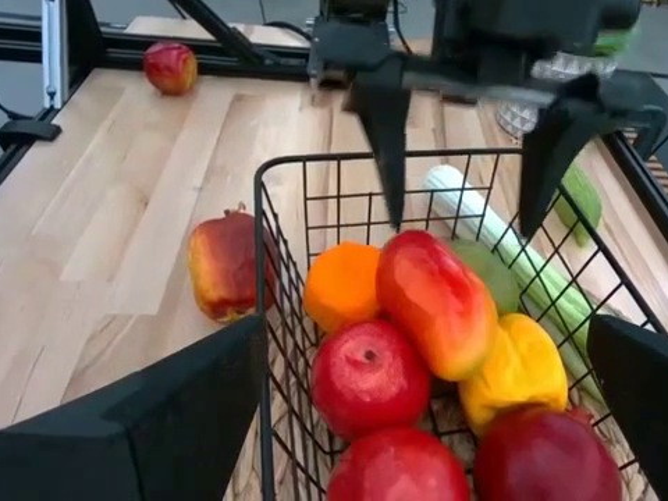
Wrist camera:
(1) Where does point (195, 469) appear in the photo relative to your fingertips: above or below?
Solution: below
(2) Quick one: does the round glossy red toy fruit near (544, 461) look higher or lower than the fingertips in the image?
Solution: lower
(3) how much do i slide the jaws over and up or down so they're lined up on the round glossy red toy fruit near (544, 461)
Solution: right by 72 mm, down by 135 mm
